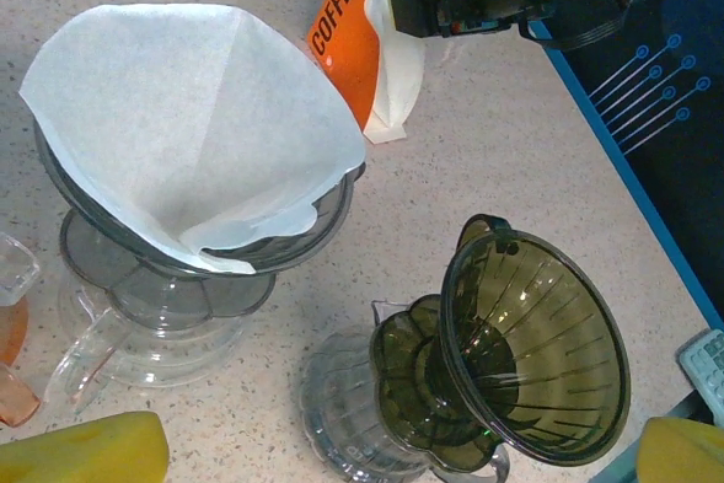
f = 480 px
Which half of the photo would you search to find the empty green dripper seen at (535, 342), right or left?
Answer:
right
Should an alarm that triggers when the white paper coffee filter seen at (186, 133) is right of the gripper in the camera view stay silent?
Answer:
yes
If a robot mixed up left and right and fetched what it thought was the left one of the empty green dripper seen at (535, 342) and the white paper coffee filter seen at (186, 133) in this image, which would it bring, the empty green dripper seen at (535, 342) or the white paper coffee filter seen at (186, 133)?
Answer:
the empty green dripper
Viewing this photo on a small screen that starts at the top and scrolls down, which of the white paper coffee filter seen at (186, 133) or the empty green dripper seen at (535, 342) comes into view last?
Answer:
the empty green dripper
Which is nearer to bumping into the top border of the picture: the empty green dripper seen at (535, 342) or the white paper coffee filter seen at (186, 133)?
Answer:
the white paper coffee filter
